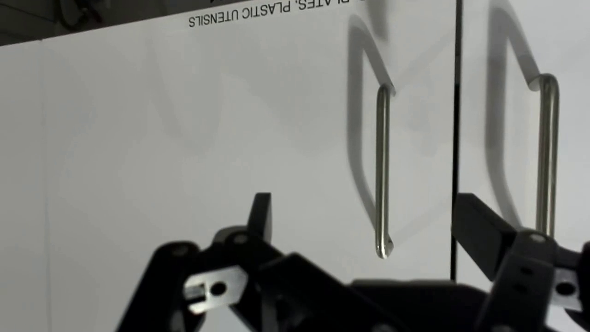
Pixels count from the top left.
**Question:** Depth to point 111,30, please. Answer in meters.
**Answer:** 0.319 m or so.

**Question:** Is point 377,139 in excess of 0.1 m from the lens? Yes or no?
**Answer:** Yes.

**Question:** Which is nearest the camera out of point 111,119 and point 263,18?
**Answer:** That's point 263,18.

**Question:** I need to know: is point 301,29 over 0.54 m from the camera? Yes or no?
**Answer:** No.

**Question:** Point 388,35 is less than 0.1 m from camera, true? Yes or no?
**Answer:** No.

